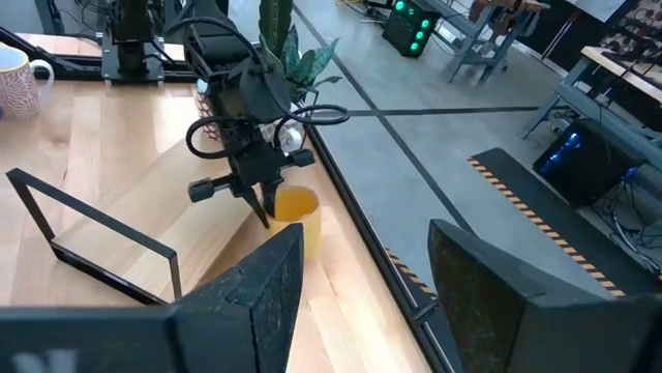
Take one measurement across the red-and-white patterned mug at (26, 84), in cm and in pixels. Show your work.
True span ≈ 11.4 cm
Opposite edges: (26, 56), (26, 119)
Apparent span = 119 − 56 = 63 px
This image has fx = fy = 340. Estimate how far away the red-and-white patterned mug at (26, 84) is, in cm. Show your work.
Distance from the camera = focal length × true span ÷ apparent span = 340 × 11.4 ÷ 63 = 61.5 cm
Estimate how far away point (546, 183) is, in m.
2.390
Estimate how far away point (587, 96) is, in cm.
233.7
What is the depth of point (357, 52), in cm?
303.0
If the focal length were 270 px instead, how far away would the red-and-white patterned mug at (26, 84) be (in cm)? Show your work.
Distance from the camera = focal length × true span ÷ apparent span = 270 × 11.4 ÷ 63 = 48.9 cm
